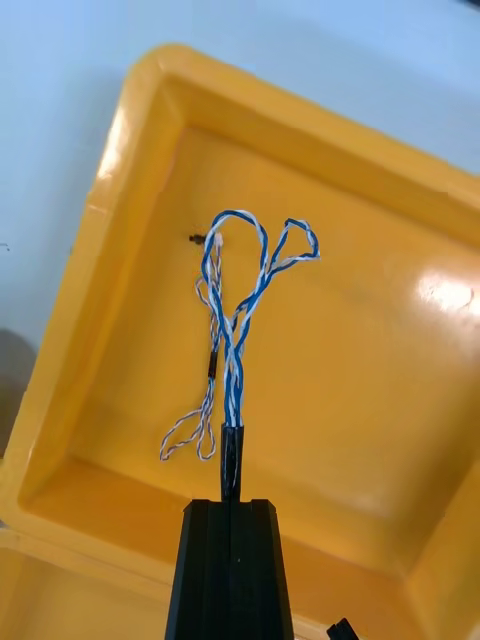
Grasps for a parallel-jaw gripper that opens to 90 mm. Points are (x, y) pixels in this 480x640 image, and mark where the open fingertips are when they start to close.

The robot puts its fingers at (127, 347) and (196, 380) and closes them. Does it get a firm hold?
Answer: No

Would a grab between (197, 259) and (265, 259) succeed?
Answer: No

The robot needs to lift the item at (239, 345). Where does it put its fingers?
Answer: [[197, 376], [268, 366]]

